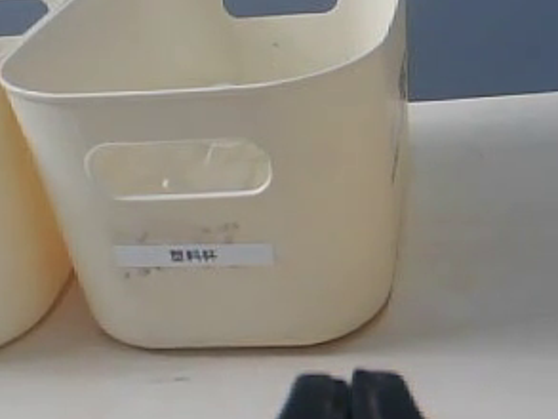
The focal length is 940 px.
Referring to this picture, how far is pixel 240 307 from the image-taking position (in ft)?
1.401

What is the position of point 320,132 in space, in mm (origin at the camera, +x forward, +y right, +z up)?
(374, 17, 31)

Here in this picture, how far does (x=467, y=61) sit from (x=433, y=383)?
0.638m

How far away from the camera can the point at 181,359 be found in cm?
45.3

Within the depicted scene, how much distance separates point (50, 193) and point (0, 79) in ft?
0.174

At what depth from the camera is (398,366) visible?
0.423 meters

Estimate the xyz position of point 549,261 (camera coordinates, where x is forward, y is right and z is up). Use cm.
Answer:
(47.4, 13.9, -2.7)

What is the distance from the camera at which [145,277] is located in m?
0.425

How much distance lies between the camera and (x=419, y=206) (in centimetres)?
54.2

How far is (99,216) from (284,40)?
23.8cm

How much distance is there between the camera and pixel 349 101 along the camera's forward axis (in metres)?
0.376

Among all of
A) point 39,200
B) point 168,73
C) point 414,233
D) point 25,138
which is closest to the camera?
point 25,138

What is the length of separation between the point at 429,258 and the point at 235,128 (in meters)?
0.167

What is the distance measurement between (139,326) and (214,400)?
0.169ft

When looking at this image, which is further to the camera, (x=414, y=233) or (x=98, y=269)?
(x=414, y=233)

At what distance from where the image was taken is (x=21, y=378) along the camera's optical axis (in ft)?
1.517

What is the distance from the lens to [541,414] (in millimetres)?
382

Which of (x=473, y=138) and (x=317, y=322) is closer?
(x=317, y=322)

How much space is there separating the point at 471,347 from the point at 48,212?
0.218m

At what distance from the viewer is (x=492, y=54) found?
97.9cm

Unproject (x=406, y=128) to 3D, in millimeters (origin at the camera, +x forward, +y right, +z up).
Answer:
(536, 74, 47)

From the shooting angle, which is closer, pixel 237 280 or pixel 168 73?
pixel 237 280

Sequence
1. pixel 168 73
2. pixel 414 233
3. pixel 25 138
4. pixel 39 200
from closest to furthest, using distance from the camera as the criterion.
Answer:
1. pixel 25 138
2. pixel 39 200
3. pixel 414 233
4. pixel 168 73
